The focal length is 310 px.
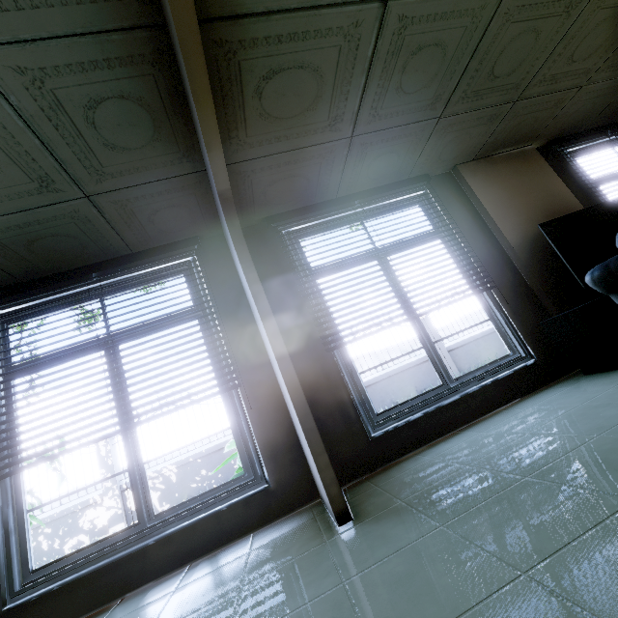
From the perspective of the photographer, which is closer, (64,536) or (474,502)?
(474,502)

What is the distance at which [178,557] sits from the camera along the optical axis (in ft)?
7.84

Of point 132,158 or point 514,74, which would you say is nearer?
point 132,158

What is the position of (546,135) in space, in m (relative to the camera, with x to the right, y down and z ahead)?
(3.27, -2.39, 4.27)

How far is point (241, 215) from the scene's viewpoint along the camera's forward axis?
3.31 metres

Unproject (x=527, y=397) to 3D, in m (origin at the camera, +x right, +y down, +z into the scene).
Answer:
(2.16, 0.87, 3.06)

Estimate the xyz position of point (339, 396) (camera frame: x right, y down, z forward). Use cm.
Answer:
(29, 83, 294)

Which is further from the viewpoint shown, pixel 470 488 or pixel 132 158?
pixel 132 158

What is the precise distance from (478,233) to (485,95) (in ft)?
4.71

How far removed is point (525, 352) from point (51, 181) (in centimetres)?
446

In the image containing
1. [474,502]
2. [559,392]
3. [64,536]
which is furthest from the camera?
[64,536]

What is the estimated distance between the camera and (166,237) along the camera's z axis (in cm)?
315

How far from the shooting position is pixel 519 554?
103 centimetres

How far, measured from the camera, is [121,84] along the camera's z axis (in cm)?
183

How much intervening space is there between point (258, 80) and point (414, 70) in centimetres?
133

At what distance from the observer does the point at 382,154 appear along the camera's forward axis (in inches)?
130

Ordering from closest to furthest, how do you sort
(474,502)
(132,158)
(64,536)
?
(474,502) → (132,158) → (64,536)

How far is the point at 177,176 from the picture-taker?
8.38 feet

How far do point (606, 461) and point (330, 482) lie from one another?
1.39m

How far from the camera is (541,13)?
8.18ft

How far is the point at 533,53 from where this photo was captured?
9.34 ft

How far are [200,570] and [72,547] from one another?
798 cm

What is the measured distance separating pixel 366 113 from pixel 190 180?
1.64 meters
